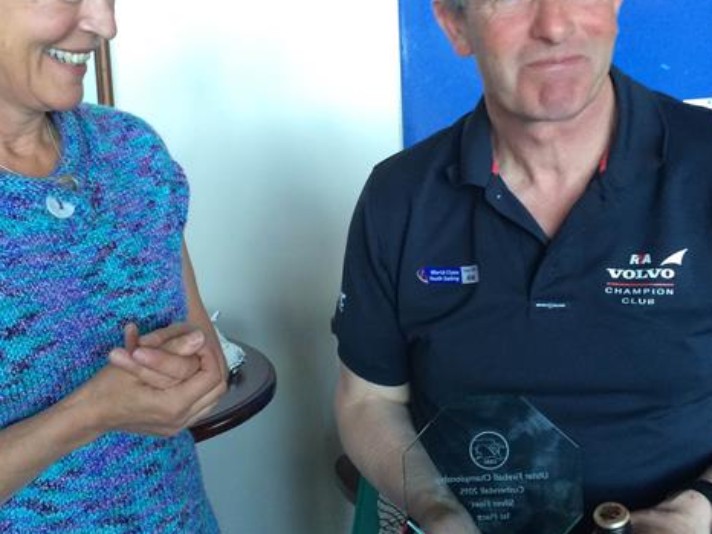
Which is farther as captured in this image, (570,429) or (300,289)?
(300,289)

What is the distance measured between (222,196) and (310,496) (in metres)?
0.78

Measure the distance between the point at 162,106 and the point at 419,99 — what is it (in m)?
0.66

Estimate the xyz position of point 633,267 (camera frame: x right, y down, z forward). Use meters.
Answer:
(0.34, 0.00, 1.14)

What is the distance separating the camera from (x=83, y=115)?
1171mm

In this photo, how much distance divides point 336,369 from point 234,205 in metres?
0.48

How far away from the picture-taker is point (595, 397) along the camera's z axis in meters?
1.15

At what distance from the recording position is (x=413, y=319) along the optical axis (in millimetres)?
1261

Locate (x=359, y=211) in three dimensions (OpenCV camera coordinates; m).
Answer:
(0.01, -0.08, 1.35)

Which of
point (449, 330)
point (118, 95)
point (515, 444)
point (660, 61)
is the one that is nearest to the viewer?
point (515, 444)

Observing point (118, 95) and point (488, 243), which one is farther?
point (118, 95)

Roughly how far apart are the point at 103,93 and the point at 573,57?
1128mm

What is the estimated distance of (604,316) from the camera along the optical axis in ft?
3.76

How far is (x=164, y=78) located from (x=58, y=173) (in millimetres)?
997

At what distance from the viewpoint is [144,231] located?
1.11m

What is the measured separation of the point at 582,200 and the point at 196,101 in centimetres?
111

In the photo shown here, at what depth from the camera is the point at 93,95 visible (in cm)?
196

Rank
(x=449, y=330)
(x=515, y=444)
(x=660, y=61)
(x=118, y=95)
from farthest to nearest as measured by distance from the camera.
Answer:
(x=660, y=61)
(x=118, y=95)
(x=449, y=330)
(x=515, y=444)

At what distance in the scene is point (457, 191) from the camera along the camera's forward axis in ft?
4.18

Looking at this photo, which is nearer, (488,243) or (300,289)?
(488,243)

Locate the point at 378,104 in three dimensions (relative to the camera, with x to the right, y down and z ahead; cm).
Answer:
(5, -38, 215)

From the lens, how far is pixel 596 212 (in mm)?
1166

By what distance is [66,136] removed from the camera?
111 cm
